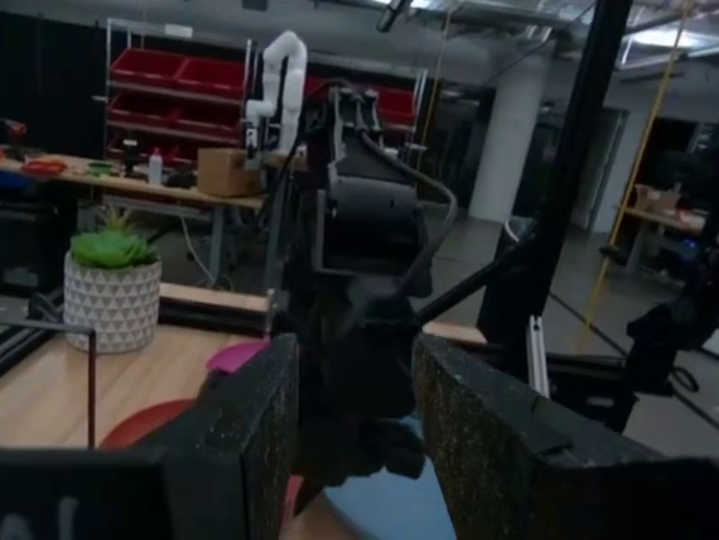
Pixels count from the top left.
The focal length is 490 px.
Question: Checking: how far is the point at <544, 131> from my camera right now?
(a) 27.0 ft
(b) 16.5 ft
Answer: (b)

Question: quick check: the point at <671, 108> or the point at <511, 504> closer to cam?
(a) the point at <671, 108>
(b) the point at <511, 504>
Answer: (b)

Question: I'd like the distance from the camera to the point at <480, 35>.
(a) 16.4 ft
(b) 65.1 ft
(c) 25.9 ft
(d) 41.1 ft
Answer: (a)

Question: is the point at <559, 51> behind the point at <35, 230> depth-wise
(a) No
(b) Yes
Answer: (b)

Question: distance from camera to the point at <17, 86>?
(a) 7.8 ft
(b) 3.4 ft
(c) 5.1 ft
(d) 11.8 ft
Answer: (d)

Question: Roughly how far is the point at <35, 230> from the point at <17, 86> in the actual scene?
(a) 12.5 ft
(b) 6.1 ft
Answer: (b)

